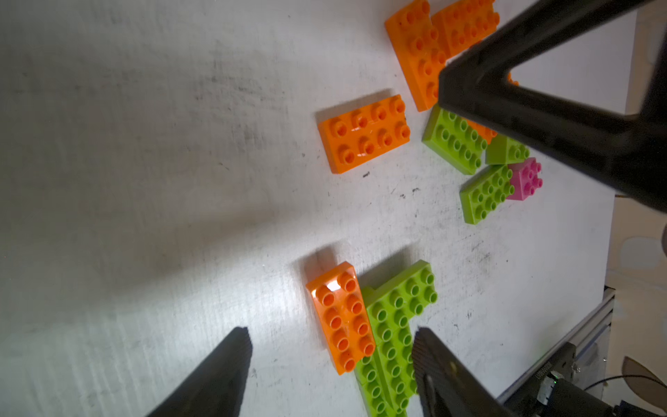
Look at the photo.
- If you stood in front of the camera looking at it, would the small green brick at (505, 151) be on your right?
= no
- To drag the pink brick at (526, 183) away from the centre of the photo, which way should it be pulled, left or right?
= right
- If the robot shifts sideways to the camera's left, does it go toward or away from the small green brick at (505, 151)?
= away from
